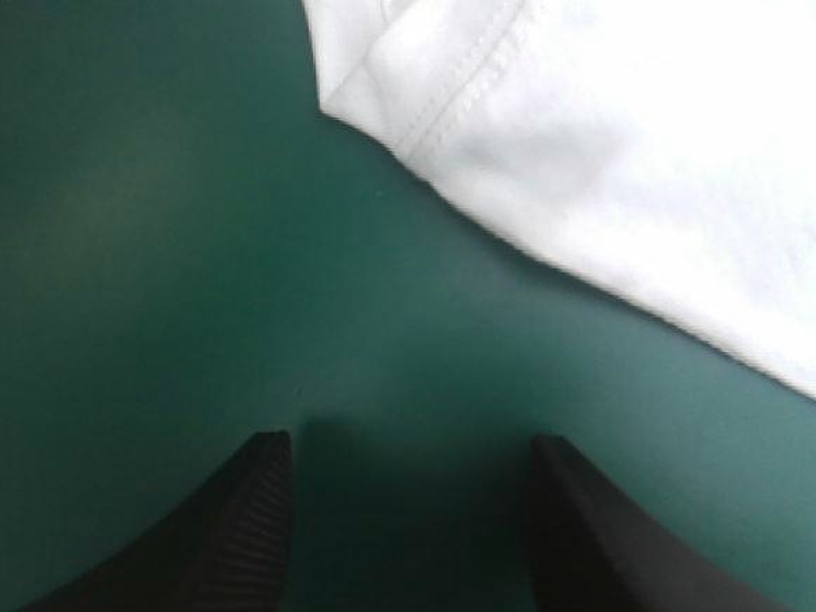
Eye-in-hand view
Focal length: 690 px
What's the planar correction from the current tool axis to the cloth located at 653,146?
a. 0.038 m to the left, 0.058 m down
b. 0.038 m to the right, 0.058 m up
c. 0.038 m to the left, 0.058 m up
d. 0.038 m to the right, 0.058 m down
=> b.
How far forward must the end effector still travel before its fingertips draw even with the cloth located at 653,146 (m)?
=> 0.009 m.
